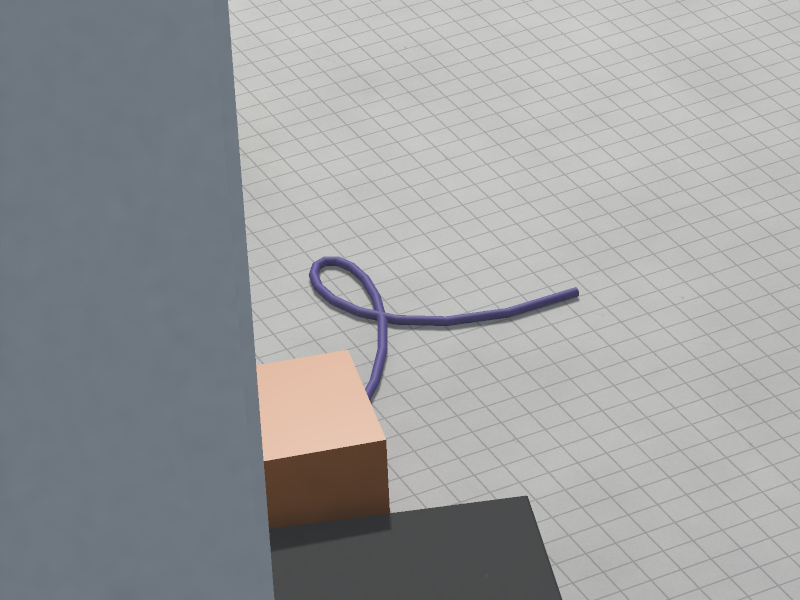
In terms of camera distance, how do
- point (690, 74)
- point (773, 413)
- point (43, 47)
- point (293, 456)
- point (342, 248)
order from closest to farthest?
point (43, 47)
point (293, 456)
point (773, 413)
point (342, 248)
point (690, 74)

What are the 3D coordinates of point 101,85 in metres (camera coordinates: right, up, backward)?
(-0.048, 0.034, -0.501)

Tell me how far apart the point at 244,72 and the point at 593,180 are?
0.472ft

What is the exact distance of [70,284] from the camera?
518 mm

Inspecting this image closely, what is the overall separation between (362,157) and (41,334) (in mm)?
531

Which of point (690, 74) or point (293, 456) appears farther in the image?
point (690, 74)

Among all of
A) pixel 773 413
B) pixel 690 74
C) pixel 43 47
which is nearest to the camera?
pixel 43 47

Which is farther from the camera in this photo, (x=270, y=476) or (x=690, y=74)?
(x=690, y=74)

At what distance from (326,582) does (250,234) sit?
0.22m

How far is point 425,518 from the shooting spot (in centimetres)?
83.3

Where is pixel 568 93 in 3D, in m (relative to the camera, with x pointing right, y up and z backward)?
(0.058, 0.071, -1.079)

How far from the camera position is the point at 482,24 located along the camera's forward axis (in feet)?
3.69

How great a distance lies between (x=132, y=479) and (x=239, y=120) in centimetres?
53.8

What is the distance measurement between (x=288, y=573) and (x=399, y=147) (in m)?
0.27

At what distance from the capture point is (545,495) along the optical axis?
88.5cm

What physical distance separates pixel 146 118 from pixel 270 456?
12.99 inches

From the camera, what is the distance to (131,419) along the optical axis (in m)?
0.54

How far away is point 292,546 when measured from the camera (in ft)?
2.71

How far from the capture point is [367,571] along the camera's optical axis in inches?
32.10

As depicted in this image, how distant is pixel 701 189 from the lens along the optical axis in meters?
1.02

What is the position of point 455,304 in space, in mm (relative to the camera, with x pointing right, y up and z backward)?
(17, -1, -970)

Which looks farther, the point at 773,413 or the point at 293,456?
the point at 773,413

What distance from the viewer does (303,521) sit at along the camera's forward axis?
33.11 inches
